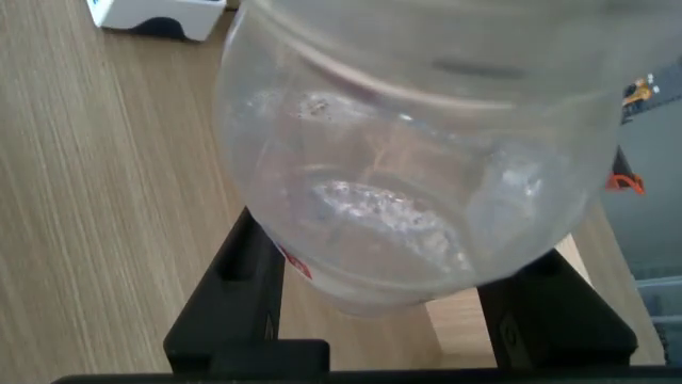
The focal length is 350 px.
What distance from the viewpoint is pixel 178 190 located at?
0.351 meters

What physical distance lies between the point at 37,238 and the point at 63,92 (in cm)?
13.3

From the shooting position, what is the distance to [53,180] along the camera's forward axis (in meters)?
0.277

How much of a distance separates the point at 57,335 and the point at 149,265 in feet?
0.261

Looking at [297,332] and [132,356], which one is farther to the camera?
[297,332]

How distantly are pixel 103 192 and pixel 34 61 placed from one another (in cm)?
12.7

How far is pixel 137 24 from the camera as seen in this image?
1.117 feet

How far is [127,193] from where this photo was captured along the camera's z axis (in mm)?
314

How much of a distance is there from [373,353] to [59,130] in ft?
1.460

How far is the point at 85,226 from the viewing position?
28.3cm

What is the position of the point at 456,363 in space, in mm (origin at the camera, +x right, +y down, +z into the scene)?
(174, 258, 510)

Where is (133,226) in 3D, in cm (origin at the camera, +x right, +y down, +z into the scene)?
(-18.6, 3.3, 31.0)

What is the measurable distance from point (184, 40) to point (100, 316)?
1.049ft

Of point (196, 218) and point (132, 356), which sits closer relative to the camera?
point (132, 356)

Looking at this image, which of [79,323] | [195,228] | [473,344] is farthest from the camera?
[473,344]

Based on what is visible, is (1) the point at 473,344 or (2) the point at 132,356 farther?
(1) the point at 473,344

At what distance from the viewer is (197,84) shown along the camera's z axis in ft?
1.356

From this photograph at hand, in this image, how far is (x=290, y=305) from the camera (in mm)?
404

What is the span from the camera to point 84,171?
296 mm

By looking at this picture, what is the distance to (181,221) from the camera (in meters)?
0.344

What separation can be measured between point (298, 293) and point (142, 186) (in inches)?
8.30

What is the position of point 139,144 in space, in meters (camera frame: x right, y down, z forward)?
(-0.197, -0.044, 0.337)

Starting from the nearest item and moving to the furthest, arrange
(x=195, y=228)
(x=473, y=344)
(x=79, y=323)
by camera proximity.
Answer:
1. (x=79, y=323)
2. (x=195, y=228)
3. (x=473, y=344)
